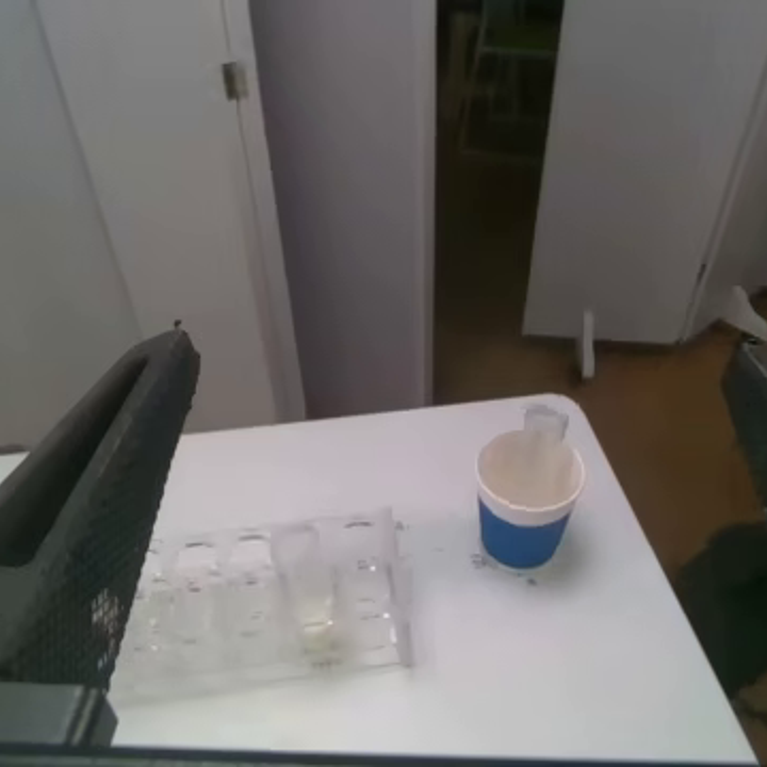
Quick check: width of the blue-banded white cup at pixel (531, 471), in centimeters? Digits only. 6.5
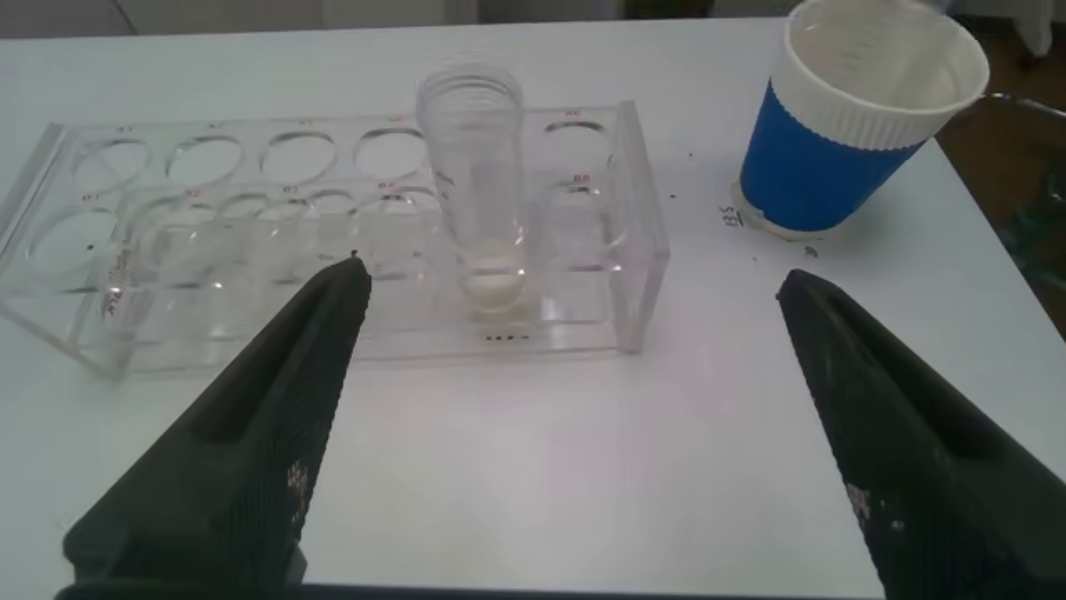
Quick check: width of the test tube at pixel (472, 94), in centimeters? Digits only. 2.8
